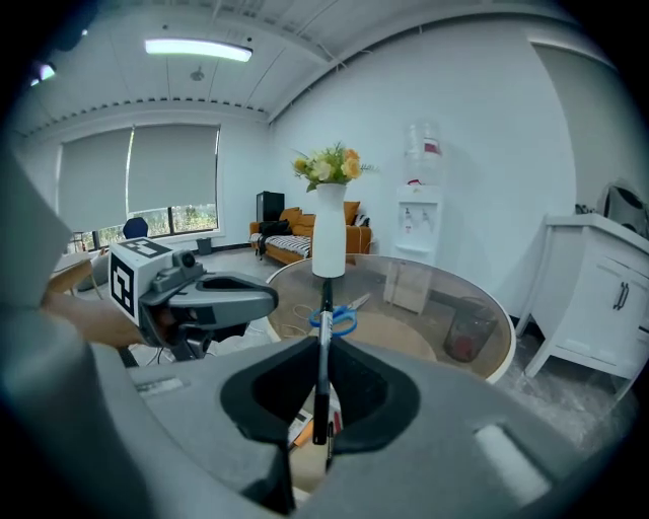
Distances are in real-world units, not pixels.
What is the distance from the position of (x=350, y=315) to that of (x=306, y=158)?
0.390 meters

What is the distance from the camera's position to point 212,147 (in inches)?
87.23

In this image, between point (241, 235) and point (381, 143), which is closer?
point (381, 143)

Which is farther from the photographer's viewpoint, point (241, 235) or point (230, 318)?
point (241, 235)

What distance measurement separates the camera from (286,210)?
7.921 feet

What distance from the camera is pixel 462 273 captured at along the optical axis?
919mm

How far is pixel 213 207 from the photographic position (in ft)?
8.448

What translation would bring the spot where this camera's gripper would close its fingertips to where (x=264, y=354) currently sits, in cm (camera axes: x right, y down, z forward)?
(-2.7, -0.1, -3.2)

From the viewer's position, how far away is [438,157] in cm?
75.1

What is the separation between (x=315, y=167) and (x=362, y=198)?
4.235 feet

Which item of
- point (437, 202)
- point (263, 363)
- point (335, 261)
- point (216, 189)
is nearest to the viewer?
point (263, 363)

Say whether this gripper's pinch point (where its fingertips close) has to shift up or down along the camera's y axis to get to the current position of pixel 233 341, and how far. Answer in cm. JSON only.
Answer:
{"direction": "down", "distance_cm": 37.5}

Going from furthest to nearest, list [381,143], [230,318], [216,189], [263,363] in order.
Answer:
[216,189]
[381,143]
[230,318]
[263,363]

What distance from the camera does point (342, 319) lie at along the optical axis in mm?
236

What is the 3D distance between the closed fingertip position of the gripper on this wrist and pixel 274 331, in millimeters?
129

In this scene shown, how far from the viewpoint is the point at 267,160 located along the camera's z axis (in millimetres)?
2846

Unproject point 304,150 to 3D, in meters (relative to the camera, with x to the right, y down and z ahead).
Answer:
(-0.316, -1.670, 2.022)

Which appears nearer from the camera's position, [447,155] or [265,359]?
[265,359]

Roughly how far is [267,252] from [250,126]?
2.947 meters

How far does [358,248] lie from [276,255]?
0.887m

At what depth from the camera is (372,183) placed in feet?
4.513

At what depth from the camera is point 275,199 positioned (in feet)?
8.404

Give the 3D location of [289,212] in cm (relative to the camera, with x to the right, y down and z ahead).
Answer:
(-56.1, -74.9, 228.9)

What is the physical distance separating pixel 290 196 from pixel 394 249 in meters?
2.120

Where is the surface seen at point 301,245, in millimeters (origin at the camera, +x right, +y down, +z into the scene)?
(-201, -122, 1270)

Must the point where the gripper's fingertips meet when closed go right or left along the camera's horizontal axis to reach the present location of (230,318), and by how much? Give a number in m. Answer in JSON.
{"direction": "left", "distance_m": 0.082}

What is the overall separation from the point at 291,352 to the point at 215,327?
9.5 centimetres
